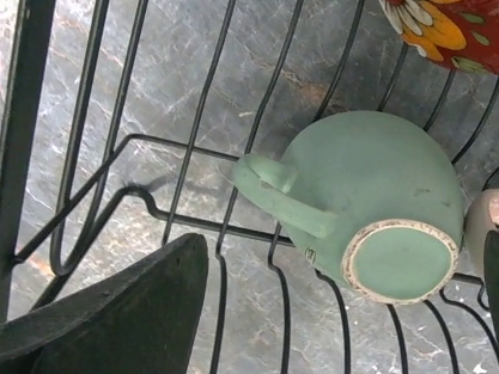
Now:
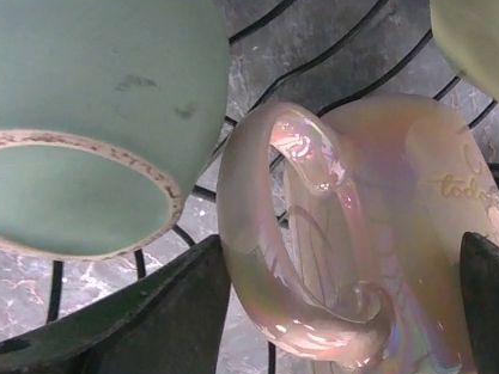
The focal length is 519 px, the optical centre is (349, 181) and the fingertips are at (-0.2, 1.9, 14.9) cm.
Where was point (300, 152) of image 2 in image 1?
out of view
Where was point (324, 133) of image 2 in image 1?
out of view
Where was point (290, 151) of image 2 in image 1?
out of view
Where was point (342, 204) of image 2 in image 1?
out of view
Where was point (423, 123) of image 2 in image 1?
out of view
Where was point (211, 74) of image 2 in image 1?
[450, 183]
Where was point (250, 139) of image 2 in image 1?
[477, 219]
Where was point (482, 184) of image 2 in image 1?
out of view
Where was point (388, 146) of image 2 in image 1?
out of view
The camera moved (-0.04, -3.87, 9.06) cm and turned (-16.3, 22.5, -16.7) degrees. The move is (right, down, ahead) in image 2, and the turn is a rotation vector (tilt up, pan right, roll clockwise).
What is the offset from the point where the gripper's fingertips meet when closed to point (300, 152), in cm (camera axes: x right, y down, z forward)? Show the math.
In image 1: out of view, so can't triangulate
Depth ~ 15.9 cm
Right of the camera = (x - centre x) * depth / focal length = (300 - 349) * 15.9 / 519 = -1.5 cm
Down from the camera = (y - centre y) * depth / focal length = (152 - 181) * 15.9 / 519 = -0.9 cm
Offset = (right, down, depth) - fingertips = (-1.5, -0.9, 15.9) - (-0.2, 1.9, 14.9) = (-1.3, -2.8, 1.0) cm
Is that point where the fingertips would close? no
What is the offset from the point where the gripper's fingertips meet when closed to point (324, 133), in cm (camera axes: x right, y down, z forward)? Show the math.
In image 1: out of view, so can't triangulate
Depth ~ 15.9 cm
Right of the camera = (x - centre x) * depth / focal length = (324 - 349) * 15.9 / 519 = -0.8 cm
Down from the camera = (y - centre y) * depth / focal length = (133 - 181) * 15.9 / 519 = -1.5 cm
Offset = (right, down, depth) - fingertips = (-0.8, -1.5, 15.9) - (-0.2, 1.9, 14.9) = (-0.6, -3.4, 1.0) cm
Is that point where the fingertips would close? no
